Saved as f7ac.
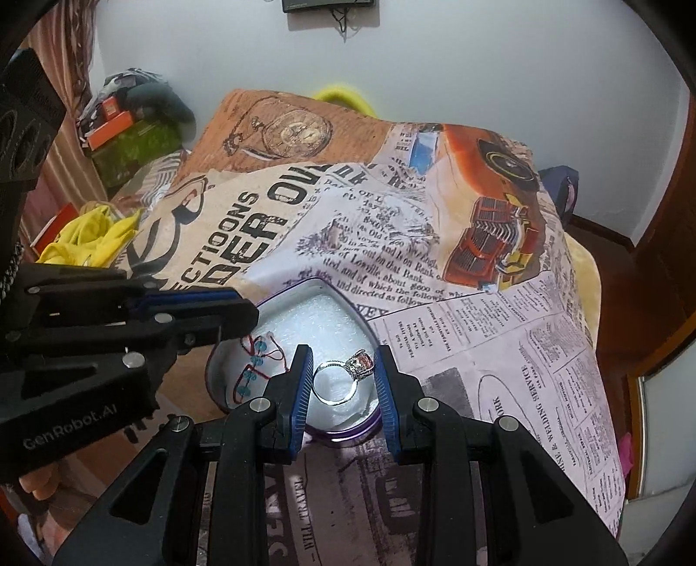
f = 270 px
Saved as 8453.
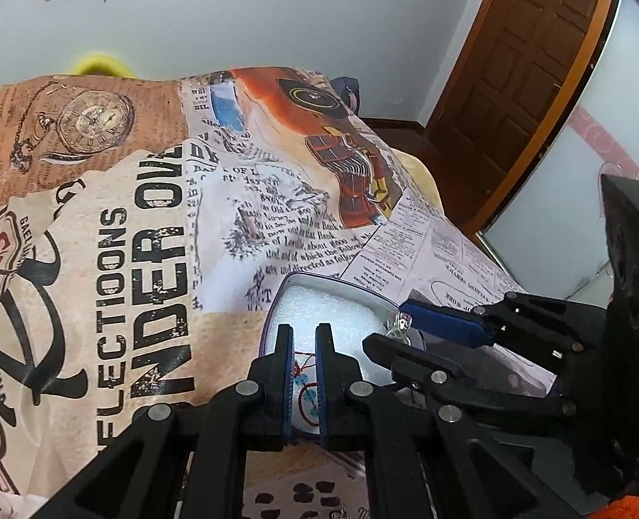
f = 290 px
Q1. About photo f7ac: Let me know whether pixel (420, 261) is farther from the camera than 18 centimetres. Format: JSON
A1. {"result": true}

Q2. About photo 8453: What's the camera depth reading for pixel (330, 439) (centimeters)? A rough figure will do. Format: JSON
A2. {"result_cm": 7}

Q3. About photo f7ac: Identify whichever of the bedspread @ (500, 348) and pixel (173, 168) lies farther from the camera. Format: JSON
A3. {"result": "pixel (173, 168)"}

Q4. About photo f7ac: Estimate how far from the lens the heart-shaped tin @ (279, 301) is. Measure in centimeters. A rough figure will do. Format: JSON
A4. {"result_cm": 17}

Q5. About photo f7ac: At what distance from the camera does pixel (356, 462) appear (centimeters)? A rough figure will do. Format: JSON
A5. {"result_cm": 12}

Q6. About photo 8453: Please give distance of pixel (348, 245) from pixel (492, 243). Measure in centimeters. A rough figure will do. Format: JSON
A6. {"result_cm": 118}

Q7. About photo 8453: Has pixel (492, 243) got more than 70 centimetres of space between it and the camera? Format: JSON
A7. {"result": true}

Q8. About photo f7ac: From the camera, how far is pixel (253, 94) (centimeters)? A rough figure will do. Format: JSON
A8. {"result_cm": 47}

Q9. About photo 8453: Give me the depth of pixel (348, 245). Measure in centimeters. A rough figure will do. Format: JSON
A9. {"result_cm": 25}

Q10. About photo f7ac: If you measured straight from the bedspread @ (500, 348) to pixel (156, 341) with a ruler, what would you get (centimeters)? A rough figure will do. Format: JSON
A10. {"result_cm": 19}

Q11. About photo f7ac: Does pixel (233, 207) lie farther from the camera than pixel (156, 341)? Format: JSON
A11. {"result": true}

